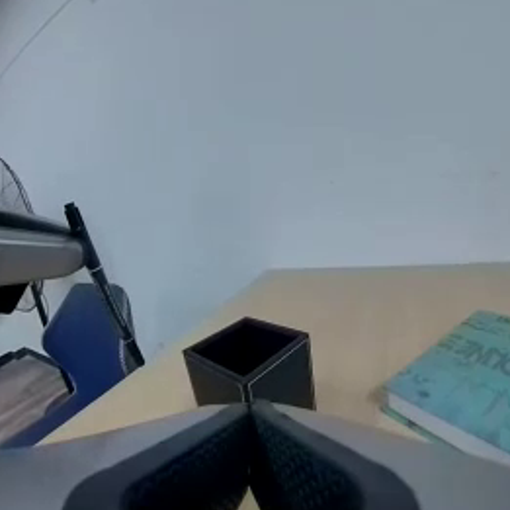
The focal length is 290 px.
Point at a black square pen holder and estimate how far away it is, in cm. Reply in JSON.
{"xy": [247, 362], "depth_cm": 32.1}
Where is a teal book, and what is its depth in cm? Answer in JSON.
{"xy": [491, 389], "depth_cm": 23.4}
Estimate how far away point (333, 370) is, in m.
0.386
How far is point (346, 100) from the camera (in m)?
0.715
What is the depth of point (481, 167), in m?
0.615
